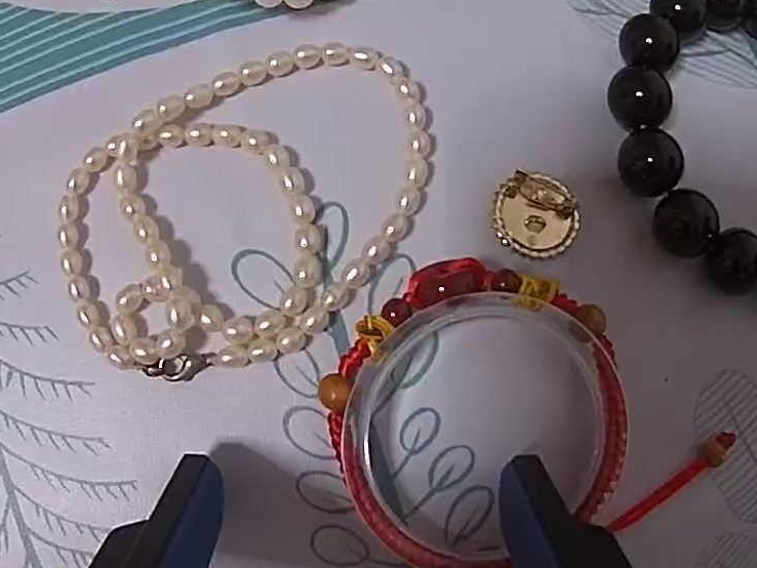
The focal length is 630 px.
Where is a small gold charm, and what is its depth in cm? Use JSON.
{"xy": [535, 208], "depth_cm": 12.9}
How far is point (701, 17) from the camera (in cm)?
12.8
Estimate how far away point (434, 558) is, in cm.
11.9
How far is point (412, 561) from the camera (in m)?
0.119
